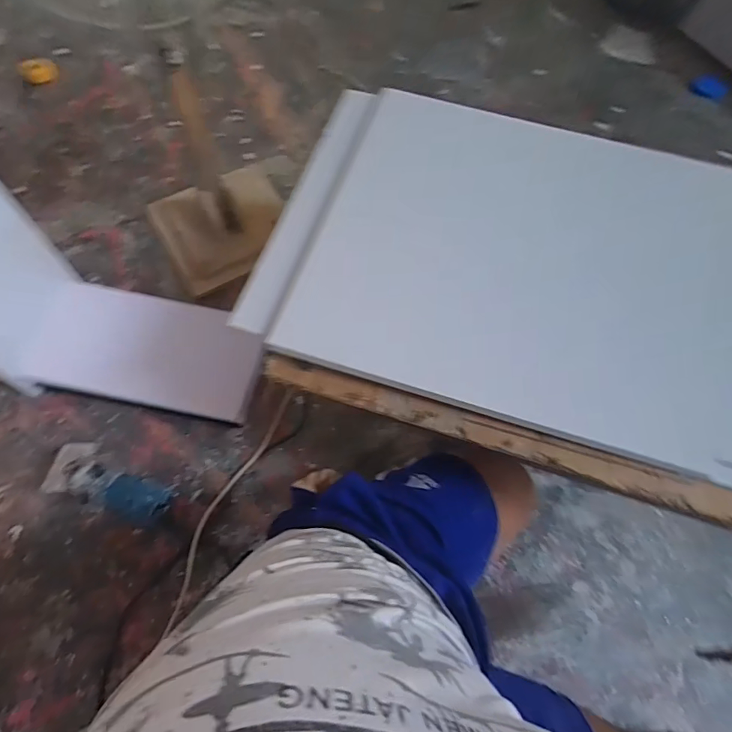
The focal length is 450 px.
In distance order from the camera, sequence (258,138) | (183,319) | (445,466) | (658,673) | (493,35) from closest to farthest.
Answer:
(445,466) → (658,673) → (183,319) → (258,138) → (493,35)

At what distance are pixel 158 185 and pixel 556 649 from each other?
1.458 metres

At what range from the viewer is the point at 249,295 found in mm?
608

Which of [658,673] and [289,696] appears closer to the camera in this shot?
[289,696]

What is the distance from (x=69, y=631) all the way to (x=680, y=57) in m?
2.187

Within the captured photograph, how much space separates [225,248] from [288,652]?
1048 millimetres

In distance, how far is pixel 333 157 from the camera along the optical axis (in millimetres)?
709

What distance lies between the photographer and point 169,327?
107.2 cm

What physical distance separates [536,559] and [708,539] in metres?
0.311

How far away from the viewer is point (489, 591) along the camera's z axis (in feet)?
2.689

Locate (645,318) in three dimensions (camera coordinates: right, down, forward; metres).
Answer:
(0.398, -0.068, 0.645)

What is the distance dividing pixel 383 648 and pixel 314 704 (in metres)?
0.086

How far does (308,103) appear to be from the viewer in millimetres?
1391

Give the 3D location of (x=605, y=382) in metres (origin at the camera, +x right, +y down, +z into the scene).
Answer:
(0.385, 0.027, 0.727)

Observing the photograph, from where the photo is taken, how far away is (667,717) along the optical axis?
2.405ft

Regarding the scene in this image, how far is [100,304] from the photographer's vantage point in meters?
0.994

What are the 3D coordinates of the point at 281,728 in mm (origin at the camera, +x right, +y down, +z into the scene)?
(-32, 136, 169)

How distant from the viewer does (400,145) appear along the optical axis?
730 mm

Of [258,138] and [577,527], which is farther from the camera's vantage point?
[258,138]

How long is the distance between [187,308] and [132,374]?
0.660ft

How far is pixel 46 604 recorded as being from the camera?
82.9cm

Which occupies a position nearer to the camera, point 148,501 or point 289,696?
point 289,696

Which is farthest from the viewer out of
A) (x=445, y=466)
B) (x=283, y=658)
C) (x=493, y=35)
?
(x=493, y=35)
